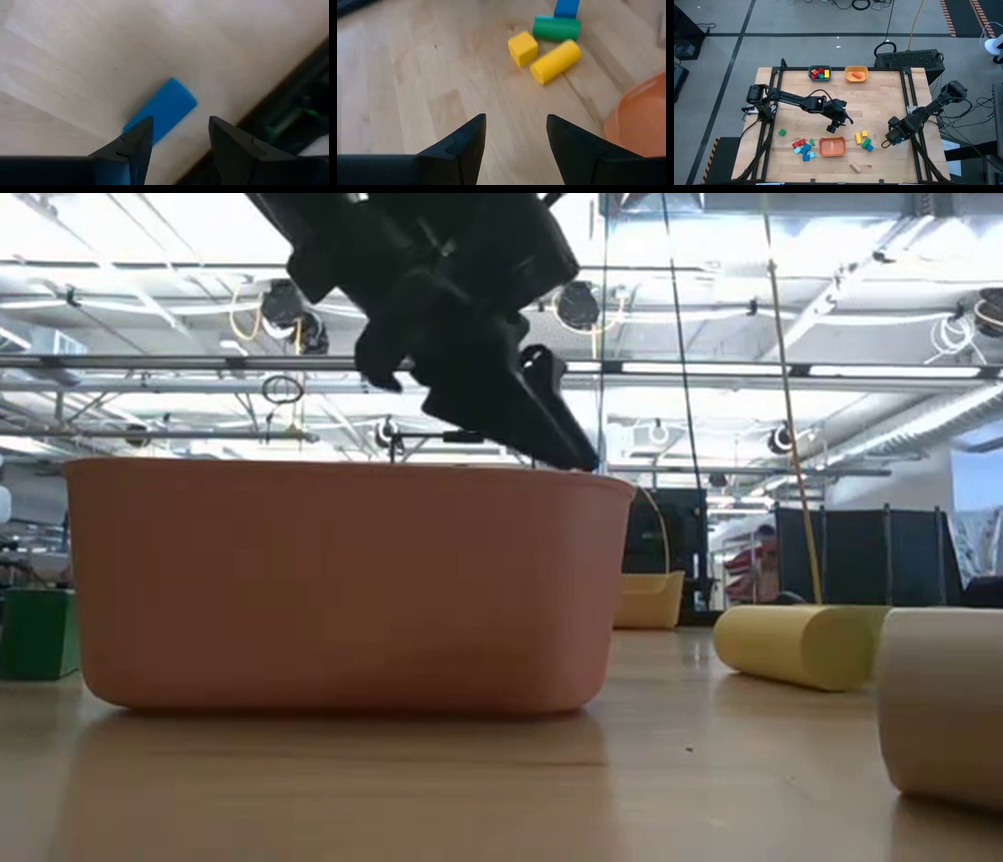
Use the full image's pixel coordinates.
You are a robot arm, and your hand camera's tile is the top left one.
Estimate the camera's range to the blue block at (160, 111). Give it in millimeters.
129
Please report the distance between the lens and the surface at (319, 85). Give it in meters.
0.135
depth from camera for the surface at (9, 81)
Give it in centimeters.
12.4
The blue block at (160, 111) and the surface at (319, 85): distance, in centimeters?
13.1
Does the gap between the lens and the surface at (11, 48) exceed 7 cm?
Yes.
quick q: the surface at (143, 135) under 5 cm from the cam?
No.
